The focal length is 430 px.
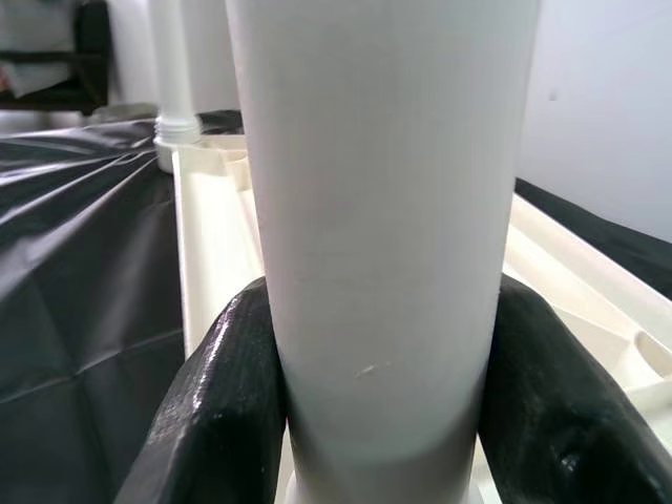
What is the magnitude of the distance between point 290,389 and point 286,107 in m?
0.043

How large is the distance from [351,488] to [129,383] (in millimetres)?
210

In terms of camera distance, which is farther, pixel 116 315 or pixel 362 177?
pixel 116 315

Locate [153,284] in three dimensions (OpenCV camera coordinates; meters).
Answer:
(-0.136, 0.028, 0.317)

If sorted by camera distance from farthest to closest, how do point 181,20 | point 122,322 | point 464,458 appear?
point 181,20 > point 122,322 > point 464,458

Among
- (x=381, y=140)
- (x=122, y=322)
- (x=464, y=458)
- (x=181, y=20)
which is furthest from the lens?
(x=181, y=20)

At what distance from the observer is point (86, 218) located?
387 millimetres

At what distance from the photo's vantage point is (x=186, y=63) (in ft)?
1.631

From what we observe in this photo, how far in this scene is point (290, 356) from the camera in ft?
0.213

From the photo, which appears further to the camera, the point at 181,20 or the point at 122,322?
the point at 181,20

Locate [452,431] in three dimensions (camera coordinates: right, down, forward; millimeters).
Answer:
(18, 29, 66)

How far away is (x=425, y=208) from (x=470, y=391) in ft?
0.102

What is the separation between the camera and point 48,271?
313 millimetres

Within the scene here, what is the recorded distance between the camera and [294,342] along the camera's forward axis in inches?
2.48

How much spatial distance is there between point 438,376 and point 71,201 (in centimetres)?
44.9

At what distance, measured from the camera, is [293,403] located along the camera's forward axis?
6.9 centimetres

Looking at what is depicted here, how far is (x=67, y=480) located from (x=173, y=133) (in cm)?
40.2

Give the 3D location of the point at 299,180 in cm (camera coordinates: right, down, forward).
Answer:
(-0.5, -0.9, 5.5)

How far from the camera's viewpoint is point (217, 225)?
1.229 feet

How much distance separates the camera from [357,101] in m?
0.050

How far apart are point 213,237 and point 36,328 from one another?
0.137m

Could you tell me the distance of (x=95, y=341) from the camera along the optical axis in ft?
0.857

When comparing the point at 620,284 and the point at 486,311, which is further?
the point at 620,284
